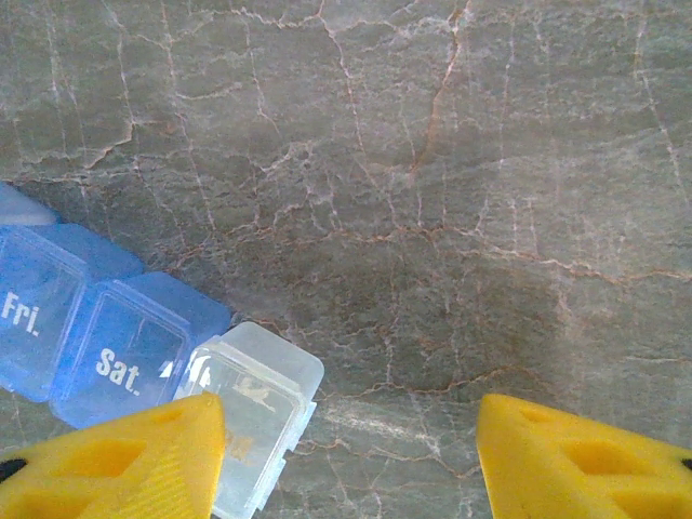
Q1. Tell me the distance between the camera and the spot at (401,254). Round it.
A1. 11 centimeters

Q2. Tell me which of the spot at (362,461) and the spot at (559,100) is more distant from the lens.
A2. the spot at (362,461)

Q3. Depth estimate for the spot at (347,82), please. Round it.
A3. 10 centimeters

Q4. How far is the spot at (362,461) from the spot at (640,84)? Round it.
A4. 11 centimeters

